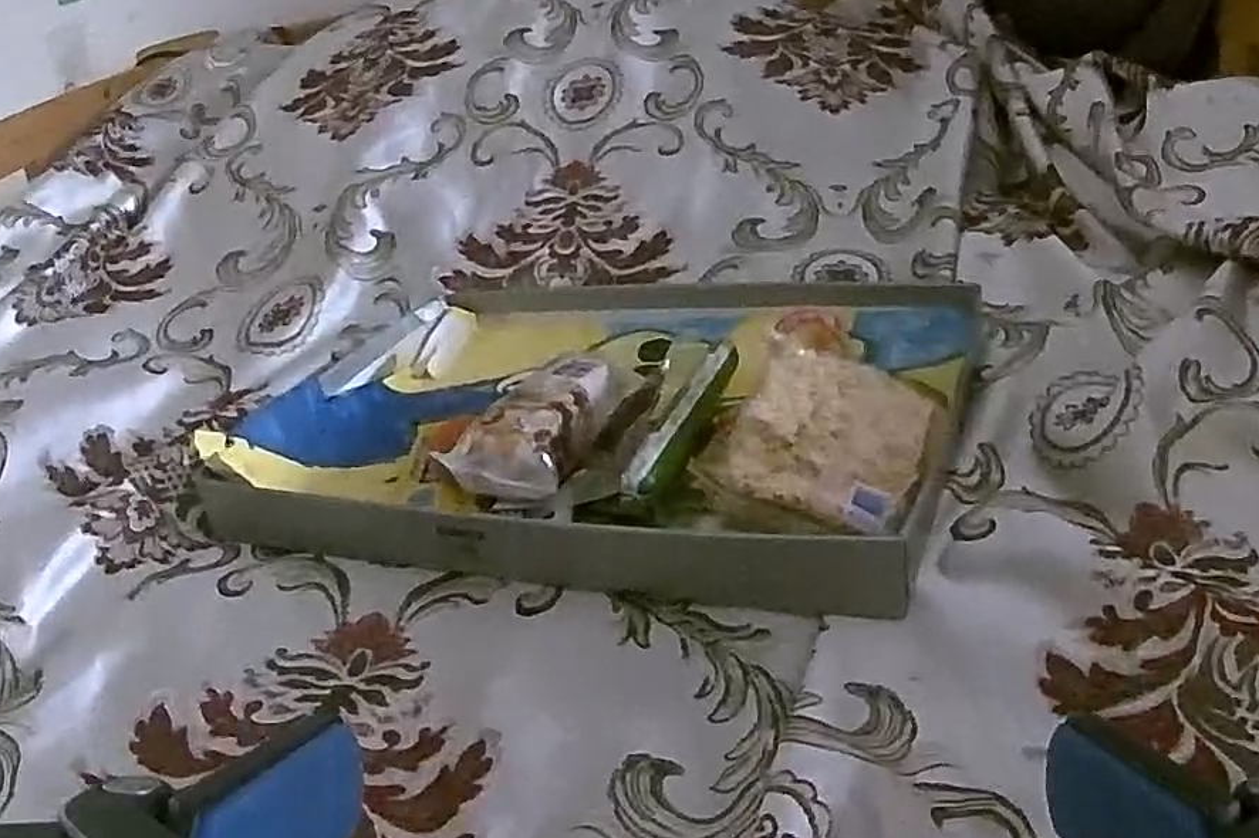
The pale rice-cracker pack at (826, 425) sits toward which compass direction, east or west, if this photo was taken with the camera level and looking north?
East.
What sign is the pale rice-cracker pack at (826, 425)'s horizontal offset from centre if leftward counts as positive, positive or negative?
Negative.
